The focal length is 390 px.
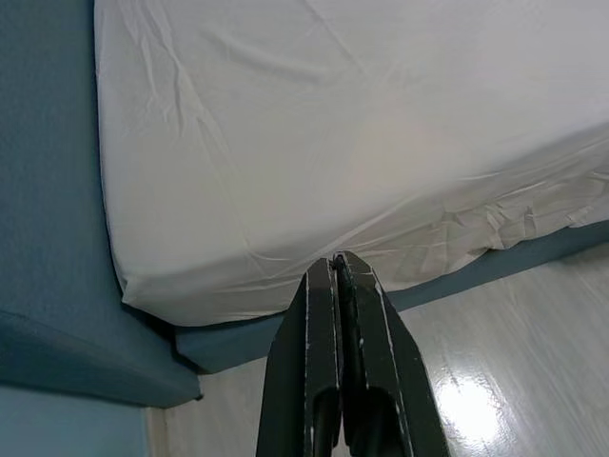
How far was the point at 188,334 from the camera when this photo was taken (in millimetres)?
614

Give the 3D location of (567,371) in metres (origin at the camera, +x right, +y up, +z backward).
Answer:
(0.508, -0.280, -0.746)

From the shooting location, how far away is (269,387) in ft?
0.222

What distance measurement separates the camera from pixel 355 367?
0.069 meters

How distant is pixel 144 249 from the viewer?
485mm

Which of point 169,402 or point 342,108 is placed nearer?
point 342,108

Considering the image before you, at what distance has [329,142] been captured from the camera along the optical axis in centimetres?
52.7

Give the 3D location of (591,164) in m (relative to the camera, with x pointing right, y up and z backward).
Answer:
(0.374, 0.085, -0.502)

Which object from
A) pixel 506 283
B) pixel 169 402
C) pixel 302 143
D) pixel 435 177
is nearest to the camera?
pixel 435 177

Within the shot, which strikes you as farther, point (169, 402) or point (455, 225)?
point (169, 402)

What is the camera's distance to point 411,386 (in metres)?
0.067

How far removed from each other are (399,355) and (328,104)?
0.534m

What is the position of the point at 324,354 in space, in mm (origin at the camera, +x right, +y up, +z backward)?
(3, -23, -69)

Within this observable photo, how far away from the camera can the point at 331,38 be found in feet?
2.102

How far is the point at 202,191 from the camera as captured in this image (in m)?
0.517

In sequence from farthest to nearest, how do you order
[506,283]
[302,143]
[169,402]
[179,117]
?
[506,283] → [169,402] → [179,117] → [302,143]

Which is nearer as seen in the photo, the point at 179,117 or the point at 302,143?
the point at 302,143

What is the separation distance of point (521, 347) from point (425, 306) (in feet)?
0.662

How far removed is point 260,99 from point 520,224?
44.4cm

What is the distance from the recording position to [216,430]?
759 mm

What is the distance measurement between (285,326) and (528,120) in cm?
52.2

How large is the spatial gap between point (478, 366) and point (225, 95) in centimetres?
69.2
